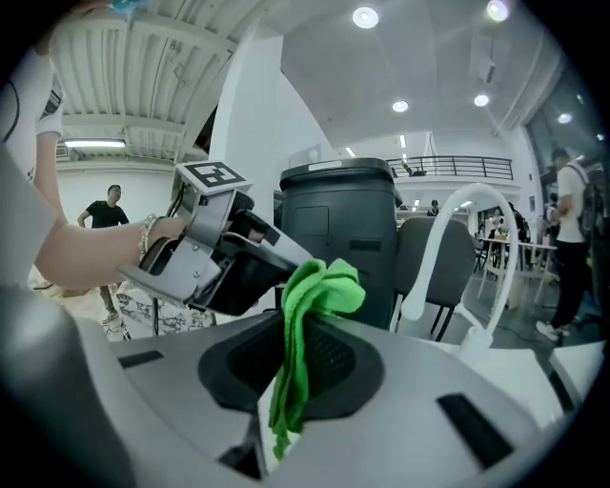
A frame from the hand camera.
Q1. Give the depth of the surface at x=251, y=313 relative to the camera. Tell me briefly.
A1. 56.4cm or so.

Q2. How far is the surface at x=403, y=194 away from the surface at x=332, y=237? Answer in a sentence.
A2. I get 559.5cm.

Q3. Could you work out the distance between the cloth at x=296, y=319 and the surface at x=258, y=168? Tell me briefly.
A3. ~61.0cm

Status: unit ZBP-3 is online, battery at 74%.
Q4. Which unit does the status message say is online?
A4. ZBP-3

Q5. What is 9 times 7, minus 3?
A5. 60

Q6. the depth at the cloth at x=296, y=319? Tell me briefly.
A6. Somewhere near 9.4cm.

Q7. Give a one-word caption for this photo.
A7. Workshop

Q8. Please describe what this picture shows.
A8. A fisheye view of a bright indoor space where someone holds a gripper device near a hanging green cloth, with a large dark bin, a white curved faucet-like object, chairs and people behind it.

